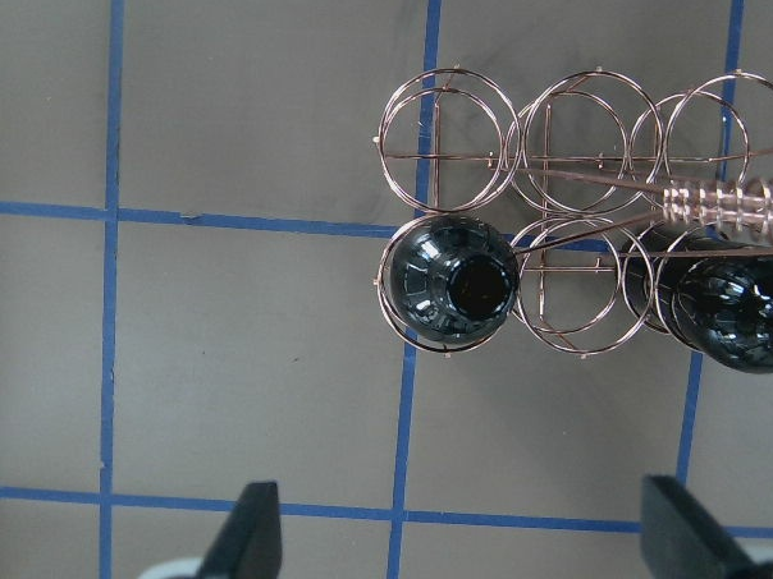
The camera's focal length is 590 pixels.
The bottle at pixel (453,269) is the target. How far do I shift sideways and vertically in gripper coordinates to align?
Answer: 0.3 centimeters right, 5.4 centimeters up.
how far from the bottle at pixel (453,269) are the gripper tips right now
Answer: About 8.9 centimeters.
